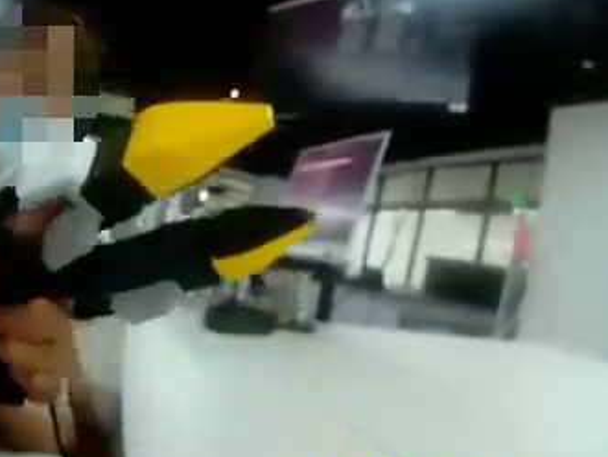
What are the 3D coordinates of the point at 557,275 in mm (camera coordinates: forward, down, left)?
(2528, 315, -1925)

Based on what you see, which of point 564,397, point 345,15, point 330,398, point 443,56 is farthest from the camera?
point 345,15

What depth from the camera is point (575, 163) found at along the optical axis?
257.8cm

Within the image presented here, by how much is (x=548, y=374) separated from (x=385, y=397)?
421mm

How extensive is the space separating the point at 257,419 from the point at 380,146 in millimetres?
578

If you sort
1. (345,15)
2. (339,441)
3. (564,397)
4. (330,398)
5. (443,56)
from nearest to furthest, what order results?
1. (339,441)
2. (330,398)
3. (564,397)
4. (443,56)
5. (345,15)

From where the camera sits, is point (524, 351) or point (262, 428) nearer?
point (262, 428)

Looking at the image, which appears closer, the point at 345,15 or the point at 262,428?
the point at 262,428

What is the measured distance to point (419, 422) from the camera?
27.8 cm

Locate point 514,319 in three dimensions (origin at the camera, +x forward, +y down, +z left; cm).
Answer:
(277.0, 71.7, -169.7)

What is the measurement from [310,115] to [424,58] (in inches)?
10.70

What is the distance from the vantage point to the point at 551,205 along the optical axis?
2703 mm

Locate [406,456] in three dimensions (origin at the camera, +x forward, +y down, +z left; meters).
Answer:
(0.215, 0.146, -0.061)

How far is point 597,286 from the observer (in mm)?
2206

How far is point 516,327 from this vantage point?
273.3 centimetres

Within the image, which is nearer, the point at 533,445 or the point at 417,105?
the point at 533,445

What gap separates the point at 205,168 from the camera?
13.3 cm

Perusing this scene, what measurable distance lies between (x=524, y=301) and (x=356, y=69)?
2723 mm

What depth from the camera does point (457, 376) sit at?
0.46 m

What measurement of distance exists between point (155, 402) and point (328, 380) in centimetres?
18.4

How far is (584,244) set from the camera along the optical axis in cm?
238.2

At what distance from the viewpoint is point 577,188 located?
2528mm

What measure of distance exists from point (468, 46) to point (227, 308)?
0.63 metres
